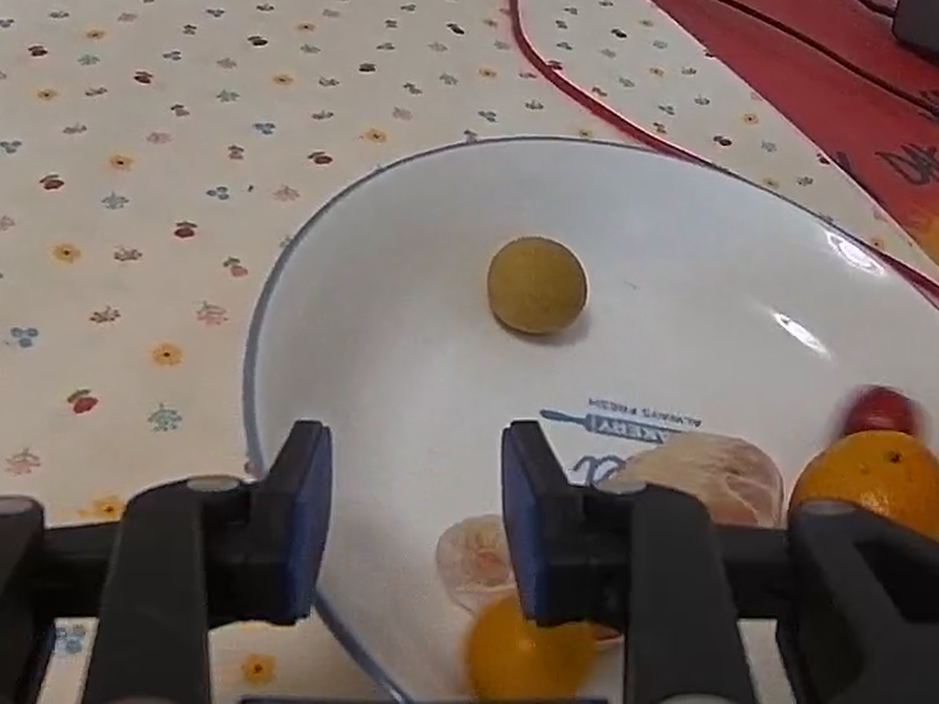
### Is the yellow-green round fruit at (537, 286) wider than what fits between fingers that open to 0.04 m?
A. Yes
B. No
B. No

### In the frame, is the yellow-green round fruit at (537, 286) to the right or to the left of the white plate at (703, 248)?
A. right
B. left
B. left

